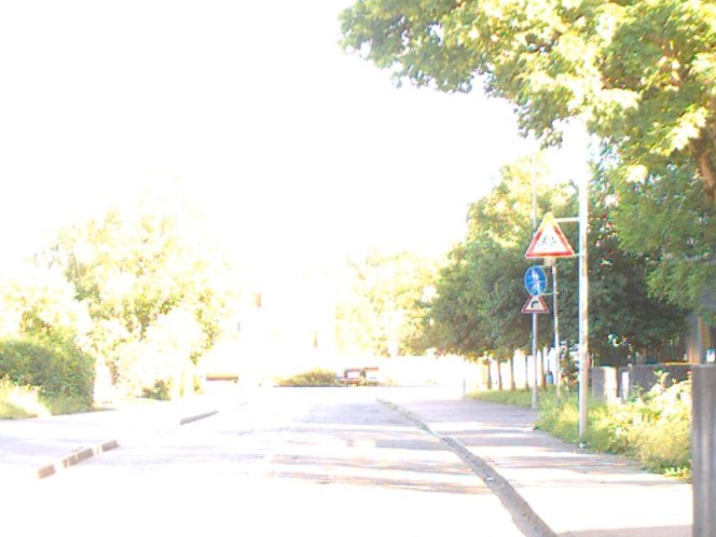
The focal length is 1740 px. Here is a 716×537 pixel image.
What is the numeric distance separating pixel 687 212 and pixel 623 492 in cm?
3263

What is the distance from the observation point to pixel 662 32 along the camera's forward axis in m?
19.2

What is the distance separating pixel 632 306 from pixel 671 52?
32564mm

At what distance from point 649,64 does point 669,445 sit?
6972mm

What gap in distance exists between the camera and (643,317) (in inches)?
2123

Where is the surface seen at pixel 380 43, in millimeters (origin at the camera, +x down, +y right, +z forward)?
(-2892, 309, 23764)

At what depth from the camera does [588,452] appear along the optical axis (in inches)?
1107

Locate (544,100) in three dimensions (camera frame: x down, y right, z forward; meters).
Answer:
(-1.74, 2.03, 19.14)

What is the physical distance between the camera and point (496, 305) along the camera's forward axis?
55.0 meters

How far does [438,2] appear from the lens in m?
20.7

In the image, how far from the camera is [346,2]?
21423mm

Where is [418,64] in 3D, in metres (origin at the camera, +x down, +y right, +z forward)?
(-2.41, 0.76, 21.72)

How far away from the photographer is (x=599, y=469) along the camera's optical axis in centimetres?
2388

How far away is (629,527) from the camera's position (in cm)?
1562

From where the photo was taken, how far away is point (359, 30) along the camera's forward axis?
76.5 ft

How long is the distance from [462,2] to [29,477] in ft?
29.0

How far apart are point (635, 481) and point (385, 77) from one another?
5.81m

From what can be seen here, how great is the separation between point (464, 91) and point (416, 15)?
3.20 metres
